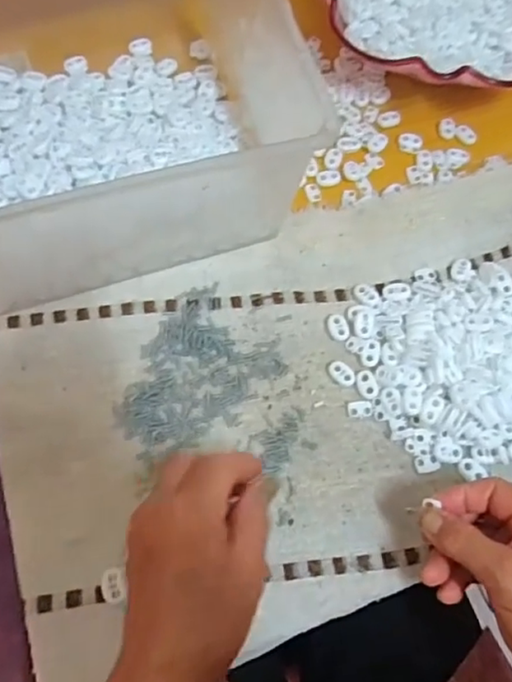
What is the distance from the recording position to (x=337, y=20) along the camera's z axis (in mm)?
513

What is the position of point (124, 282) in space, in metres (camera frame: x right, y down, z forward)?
(-0.107, -0.048, 0.482)

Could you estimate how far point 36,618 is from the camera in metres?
0.395

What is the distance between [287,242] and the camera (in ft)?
1.609

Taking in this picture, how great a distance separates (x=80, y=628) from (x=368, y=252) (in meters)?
0.346

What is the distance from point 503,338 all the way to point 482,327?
1.7 centimetres

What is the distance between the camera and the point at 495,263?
47.9cm

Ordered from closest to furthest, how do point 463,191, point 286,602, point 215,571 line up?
1. point 215,571
2. point 286,602
3. point 463,191

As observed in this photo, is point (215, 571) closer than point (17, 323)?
Yes

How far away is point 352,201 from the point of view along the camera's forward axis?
0.503 meters

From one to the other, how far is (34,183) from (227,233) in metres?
0.159

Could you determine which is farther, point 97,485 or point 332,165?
point 332,165

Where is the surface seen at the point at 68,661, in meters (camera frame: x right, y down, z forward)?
(-0.119, 0.204, 0.390)

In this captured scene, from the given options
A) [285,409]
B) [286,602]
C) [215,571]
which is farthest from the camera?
[285,409]

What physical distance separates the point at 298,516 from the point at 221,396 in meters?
0.104

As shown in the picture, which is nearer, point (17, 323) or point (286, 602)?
point (286, 602)

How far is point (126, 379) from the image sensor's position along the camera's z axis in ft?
1.475

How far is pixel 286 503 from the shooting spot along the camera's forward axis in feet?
1.371

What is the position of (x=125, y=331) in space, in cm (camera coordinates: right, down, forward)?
(-10.1, -0.8, 46.3)

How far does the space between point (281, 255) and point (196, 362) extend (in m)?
0.116

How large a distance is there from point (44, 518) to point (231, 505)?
0.166 metres

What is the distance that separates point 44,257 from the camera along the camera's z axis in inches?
18.56

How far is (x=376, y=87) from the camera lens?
545 millimetres
